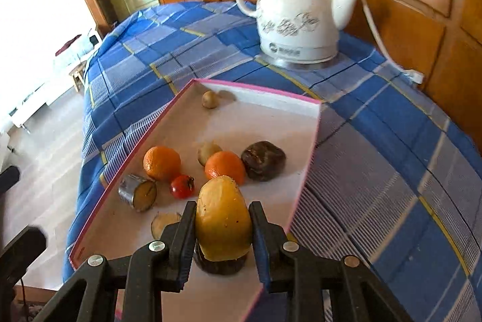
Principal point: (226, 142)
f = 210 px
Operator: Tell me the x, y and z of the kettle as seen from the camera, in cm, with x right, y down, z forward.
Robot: 10.8, -20.2, 23.8
